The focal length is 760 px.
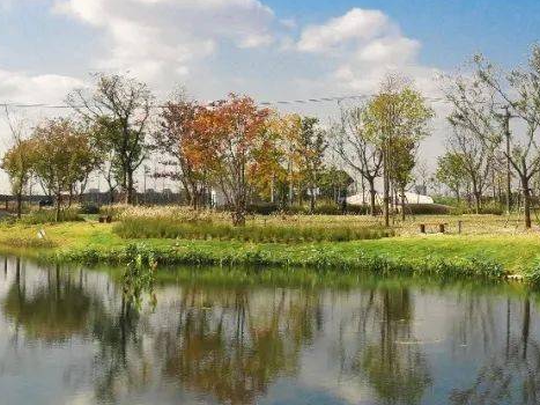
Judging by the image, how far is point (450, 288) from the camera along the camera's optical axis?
26752mm

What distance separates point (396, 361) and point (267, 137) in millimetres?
39926

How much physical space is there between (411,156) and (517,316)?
40.7 meters

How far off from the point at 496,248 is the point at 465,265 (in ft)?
6.62

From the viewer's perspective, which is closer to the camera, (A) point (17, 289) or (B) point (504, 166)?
(A) point (17, 289)

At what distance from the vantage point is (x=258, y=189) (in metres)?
63.1

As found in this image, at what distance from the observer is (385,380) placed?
14.2 meters

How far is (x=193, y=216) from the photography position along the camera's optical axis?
162 feet

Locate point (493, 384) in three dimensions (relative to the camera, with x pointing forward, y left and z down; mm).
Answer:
(13543, -4004, 3260)

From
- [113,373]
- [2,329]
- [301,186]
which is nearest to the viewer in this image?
[113,373]

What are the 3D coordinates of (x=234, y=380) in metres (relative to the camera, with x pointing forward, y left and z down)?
(14.24, 0.63, 3.23)

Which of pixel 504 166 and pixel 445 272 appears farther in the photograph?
pixel 504 166

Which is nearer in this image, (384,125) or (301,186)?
(384,125)

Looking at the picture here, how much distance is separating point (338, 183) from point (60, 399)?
64.5 m

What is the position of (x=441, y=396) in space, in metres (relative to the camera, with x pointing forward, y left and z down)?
(12.91, -2.91, 3.28)

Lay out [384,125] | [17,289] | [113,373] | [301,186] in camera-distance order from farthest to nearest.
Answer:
[301,186] → [384,125] → [17,289] → [113,373]

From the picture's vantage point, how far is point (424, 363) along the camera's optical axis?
15.3m

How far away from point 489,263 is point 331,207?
36.3 m

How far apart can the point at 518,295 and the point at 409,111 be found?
96.4ft

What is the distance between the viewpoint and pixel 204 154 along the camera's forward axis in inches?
2014

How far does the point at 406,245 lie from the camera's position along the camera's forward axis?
34.4 meters

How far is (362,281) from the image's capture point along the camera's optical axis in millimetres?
29452

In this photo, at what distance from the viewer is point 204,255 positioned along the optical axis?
3671 centimetres
